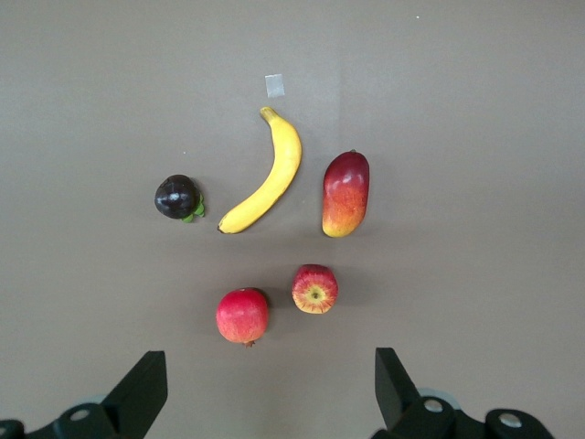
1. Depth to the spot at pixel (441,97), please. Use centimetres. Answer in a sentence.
Judging by eye, the spot at pixel (441,97) is 49.6 cm from the camera.
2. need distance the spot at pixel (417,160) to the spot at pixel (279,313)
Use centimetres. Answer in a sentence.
The segment joining the spot at pixel (417,160) and the spot at pixel (279,313) has a length of 31.5 cm.
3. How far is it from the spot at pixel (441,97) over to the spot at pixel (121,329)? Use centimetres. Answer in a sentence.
From the spot at pixel (441,97) to the spot at pixel (121,329) it is 61.1 cm.
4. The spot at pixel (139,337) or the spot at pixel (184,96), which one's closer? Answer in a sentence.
In this photo, of the spot at pixel (184,96) and the spot at pixel (139,337), the one closer to the camera is the spot at pixel (184,96).
